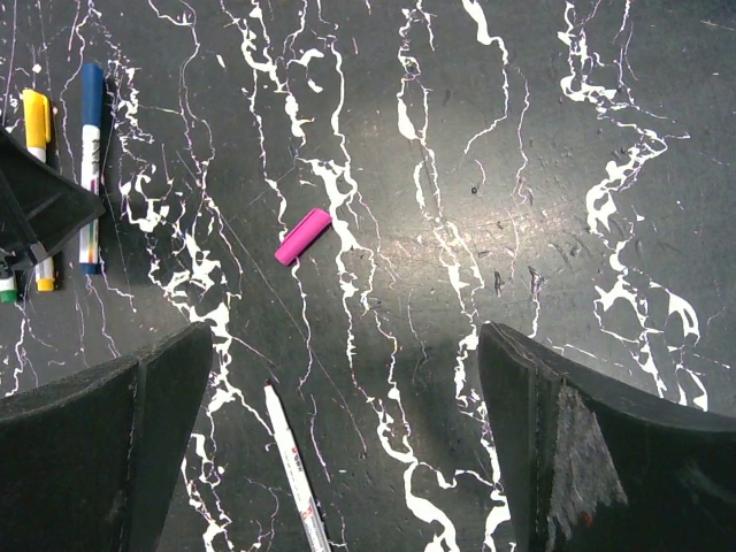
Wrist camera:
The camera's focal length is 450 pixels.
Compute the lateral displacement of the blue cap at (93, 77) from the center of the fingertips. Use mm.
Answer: left by 174
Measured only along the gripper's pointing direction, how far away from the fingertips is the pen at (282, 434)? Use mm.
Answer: 22
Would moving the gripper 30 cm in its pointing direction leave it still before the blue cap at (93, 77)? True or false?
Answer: False.
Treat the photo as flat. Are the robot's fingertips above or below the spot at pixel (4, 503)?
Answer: Above.
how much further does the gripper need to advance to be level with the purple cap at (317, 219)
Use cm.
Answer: 12.1
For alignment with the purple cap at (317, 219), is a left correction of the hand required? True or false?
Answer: True.
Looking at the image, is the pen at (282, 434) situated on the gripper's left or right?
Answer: left
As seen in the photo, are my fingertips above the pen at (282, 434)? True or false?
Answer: True.
